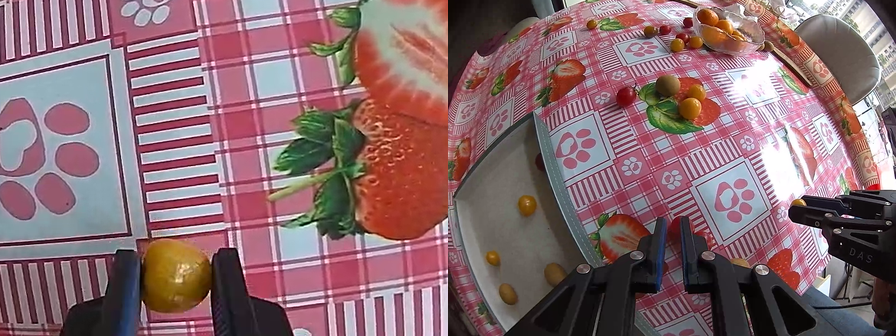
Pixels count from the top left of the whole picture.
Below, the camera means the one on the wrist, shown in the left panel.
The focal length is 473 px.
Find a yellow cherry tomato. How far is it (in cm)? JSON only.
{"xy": [175, 277], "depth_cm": 11.3}
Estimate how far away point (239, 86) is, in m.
0.150
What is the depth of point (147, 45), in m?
0.157
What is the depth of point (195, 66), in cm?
15.3
